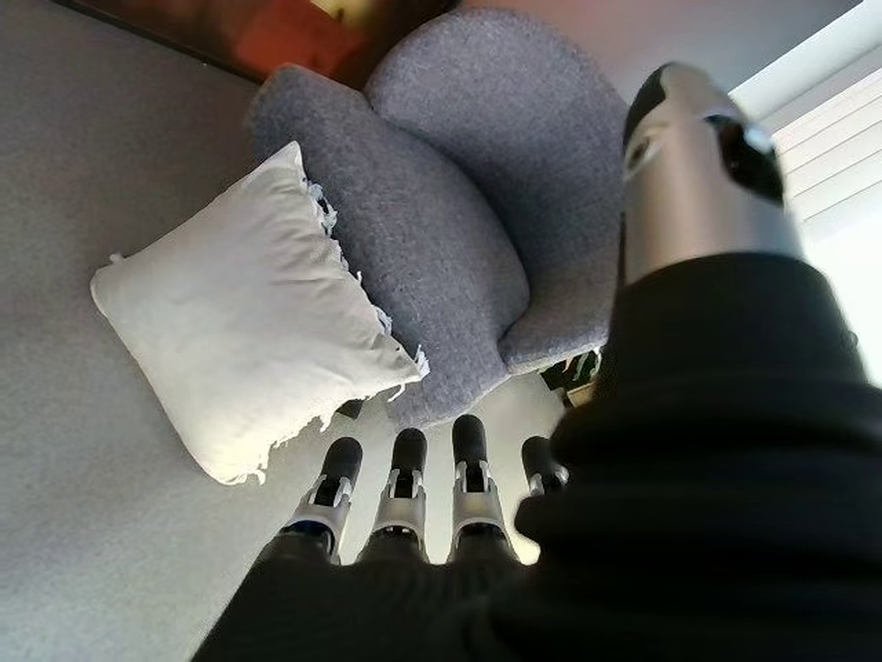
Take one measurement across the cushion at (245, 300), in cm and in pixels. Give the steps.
Physical span ≈ 32.2 cm
Opposite edges: (193, 217), (318, 416)
Span in the image = √((318 - 193)² + (416 - 217)²) = 235 px
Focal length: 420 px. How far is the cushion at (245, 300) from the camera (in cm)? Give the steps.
Depth = focal length · physical span / span in the image = 420 · 32.2 / 235 = 57.5 cm
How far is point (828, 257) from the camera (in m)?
1.435
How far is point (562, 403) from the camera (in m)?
1.726
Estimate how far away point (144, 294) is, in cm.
58.3
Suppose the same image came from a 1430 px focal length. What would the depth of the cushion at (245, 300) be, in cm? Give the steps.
Depth = focal length · physical span / span in the image = 1430 · 32.2 / 235 = 195.9 cm
